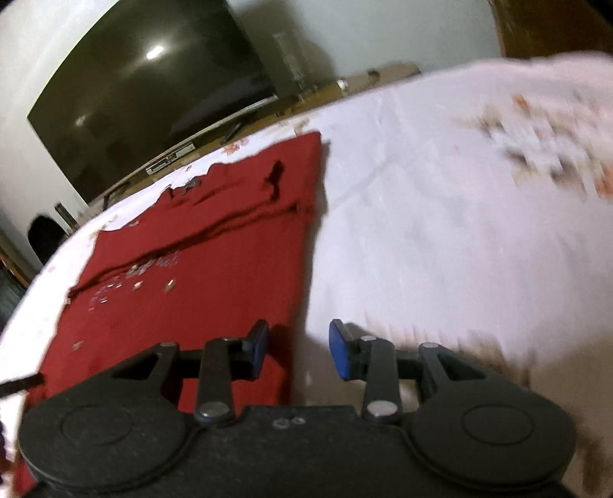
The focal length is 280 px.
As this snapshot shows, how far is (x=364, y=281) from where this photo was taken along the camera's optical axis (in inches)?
7.17

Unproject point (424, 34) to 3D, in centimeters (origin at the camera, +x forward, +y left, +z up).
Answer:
(79.0, -50.5, 92.0)

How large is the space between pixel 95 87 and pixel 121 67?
0.562 feet

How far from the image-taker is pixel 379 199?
0.768 feet

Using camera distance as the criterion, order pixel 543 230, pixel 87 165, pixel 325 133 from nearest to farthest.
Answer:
pixel 543 230 < pixel 325 133 < pixel 87 165

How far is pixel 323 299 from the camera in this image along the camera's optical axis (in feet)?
0.605

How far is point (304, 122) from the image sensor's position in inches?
17.82

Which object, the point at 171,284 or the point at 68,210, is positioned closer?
the point at 171,284

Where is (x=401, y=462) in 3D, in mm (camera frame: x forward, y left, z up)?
(40, -19, -37)

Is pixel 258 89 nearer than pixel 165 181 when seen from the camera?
No

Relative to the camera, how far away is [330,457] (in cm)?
4.3

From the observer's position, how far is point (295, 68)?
2.920 ft

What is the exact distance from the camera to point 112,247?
38.7cm

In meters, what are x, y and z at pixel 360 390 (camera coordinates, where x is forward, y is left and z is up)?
(0.134, -0.031, -0.068)

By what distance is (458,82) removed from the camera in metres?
0.354

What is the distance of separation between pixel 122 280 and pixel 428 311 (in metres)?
0.353

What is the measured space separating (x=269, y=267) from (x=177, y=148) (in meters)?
1.050

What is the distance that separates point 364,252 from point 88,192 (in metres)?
1.594

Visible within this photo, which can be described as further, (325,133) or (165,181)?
(165,181)

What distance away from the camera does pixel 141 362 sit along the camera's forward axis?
77 mm

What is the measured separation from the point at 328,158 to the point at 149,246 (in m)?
0.246

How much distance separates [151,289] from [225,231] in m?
0.101

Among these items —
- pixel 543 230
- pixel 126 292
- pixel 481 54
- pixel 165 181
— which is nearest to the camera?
pixel 543 230
